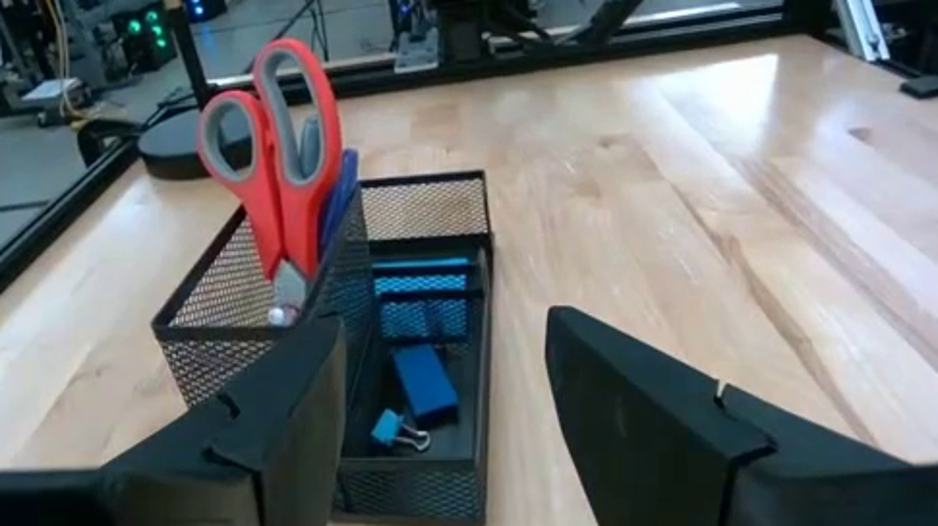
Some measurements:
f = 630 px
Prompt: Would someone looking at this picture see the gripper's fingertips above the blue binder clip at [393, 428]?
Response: Yes.

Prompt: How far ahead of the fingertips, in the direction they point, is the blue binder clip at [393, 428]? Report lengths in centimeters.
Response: Estimated 13.7 centimeters.

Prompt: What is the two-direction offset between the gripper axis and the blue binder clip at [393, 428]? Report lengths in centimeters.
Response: It's 0.7 centimeters left and 13.0 centimeters down.

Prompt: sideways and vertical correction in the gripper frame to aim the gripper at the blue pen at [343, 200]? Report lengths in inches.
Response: The sideways and vertical offset from the gripper's axis to the blue pen at [343, 200] is 1.1 inches left and 1.3 inches down.

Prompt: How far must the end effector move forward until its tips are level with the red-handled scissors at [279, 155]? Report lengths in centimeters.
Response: 17.1 centimeters ahead.

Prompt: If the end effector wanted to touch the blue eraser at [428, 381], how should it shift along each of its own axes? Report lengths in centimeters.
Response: Move 1.1 centimeters right, 12.3 centimeters down and 16.2 centimeters forward.

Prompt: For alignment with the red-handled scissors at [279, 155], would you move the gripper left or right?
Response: Going by the photo, left.

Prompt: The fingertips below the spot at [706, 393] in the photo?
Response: No.

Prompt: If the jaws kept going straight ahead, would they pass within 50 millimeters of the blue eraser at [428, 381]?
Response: no

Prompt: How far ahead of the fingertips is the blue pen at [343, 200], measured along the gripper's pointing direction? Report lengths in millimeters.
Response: Approximately 169 millimeters.

